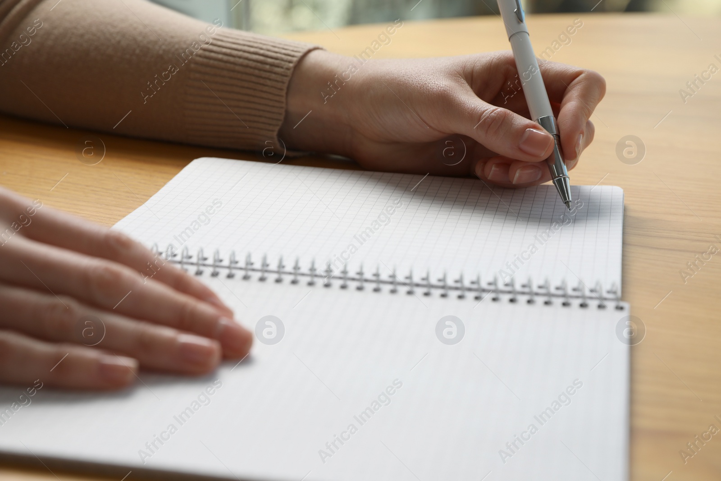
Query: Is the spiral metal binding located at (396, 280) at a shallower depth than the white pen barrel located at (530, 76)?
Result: Yes
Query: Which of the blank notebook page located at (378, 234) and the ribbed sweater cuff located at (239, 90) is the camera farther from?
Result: Farther: the ribbed sweater cuff
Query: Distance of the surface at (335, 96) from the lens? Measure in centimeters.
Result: Somewhere near 47.5 centimeters.
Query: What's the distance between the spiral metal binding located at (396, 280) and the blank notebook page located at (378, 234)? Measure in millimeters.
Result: 36 millimeters
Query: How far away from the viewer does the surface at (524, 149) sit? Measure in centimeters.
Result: I'd say 41.2 centimeters.
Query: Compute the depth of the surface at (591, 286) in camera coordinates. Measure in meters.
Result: I'd say 0.358 meters.
